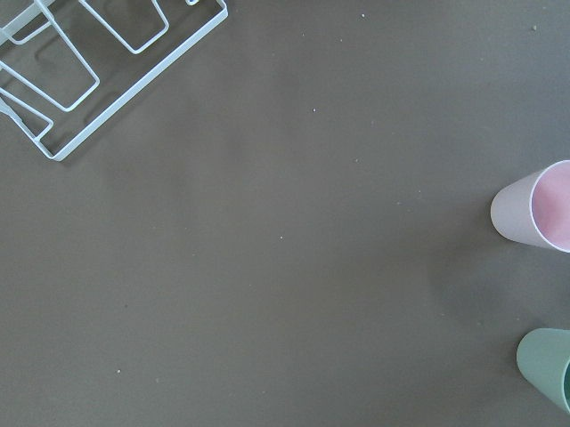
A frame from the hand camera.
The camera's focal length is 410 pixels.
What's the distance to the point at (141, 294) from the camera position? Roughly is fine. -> ~40 centimetres.
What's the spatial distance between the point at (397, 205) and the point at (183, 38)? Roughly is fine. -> ~27 centimetres.
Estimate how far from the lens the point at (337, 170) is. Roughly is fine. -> ~41 centimetres.
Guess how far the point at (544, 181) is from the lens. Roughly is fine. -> ~39 centimetres.
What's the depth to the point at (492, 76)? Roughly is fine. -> ~42 centimetres.
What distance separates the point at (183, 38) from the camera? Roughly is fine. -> ~41 centimetres.
